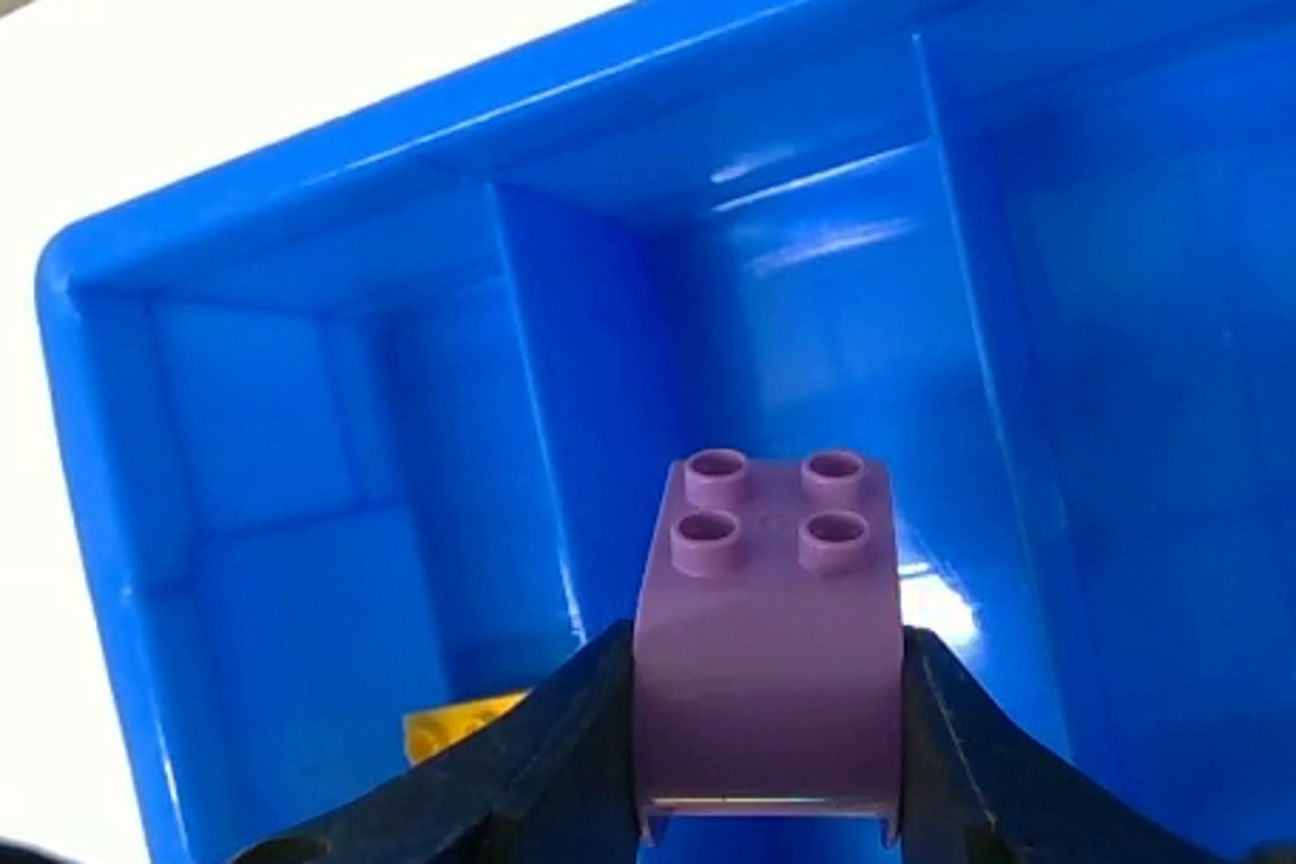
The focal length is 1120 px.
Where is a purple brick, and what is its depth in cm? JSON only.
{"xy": [768, 646], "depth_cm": 12.8}
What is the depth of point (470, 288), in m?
0.27
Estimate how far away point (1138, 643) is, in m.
0.23
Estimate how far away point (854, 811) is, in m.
0.13
